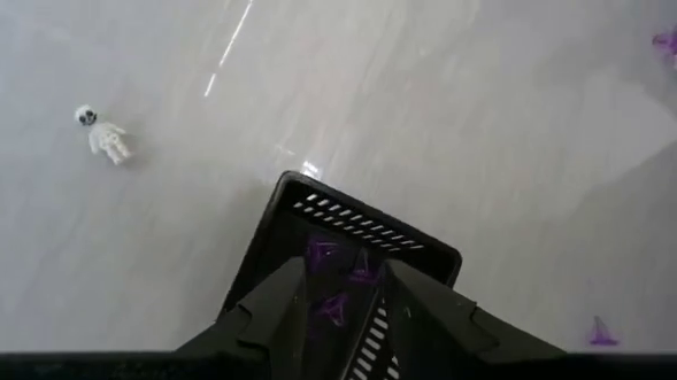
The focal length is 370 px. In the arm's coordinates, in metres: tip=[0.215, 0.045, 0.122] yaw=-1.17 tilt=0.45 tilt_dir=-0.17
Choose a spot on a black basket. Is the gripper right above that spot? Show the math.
Black basket: pixel (321, 225)
Going straight down, the gripper lands at: (279, 247)
Offset right in the picture: about 0.026 m
Offset up in the picture: about 0.013 m
Picture right, in the arm's axes = (cos(yaw), sin(yaw)) = (cos(-1.17), sin(-1.17)) = (0.390, -0.921)
Picture up, in the arm's axes = (-sin(yaw), cos(yaw)) = (0.921, 0.390)
Move = offset right * picture right + offset up * picture up = 0.026 * (0.390, -0.921) + 0.013 * (0.921, 0.390) = (0.022, -0.019) m
Target = tip + move = (0.215, 0.045) + (0.022, -0.019) = (0.237, 0.026) m
Length of the move = sqrt(0.022^2 + (-0.019)^2) = 0.029 m
Lined up (within 0.02 m)? 0.029 >= 0.02, so no
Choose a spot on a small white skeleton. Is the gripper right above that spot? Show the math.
Small white skeleton: pixel (106, 141)
Going straight down, the gripper lands at: (279, 247)
Offset right in the picture: about -0.096 m
Offset up in the picture: about 0.059 m
Picture right, in the arm's axes = (cos(yaw), sin(yaw)) = (cos(-1.17), sin(-1.17)) = (0.390, -0.921)
Picture up, in the arm's axes = (-sin(yaw), cos(yaw)) = (0.921, 0.390)
Move = offset right * picture right + offset up * picture up = -0.096 * (0.390, -0.921) + 0.059 * (0.921, 0.390) = (0.017, 0.111) m
Target = tip + move = (0.215, 0.045) + (0.017, 0.111) = (0.232, 0.156) m
Length of the move = sqrt(0.017^2 + 0.111^2) = 0.112 m
Lined up (within 0.02 m)? 0.112 >= 0.02, so no
